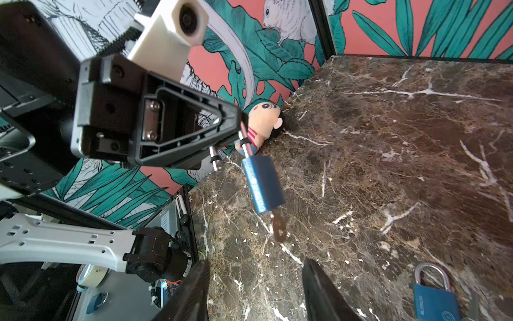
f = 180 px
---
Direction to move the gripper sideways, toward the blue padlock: right.
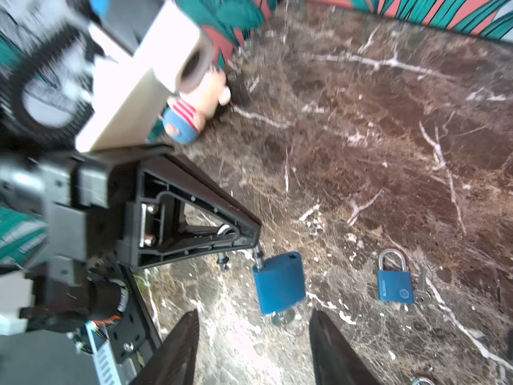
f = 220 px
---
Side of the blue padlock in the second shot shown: right.
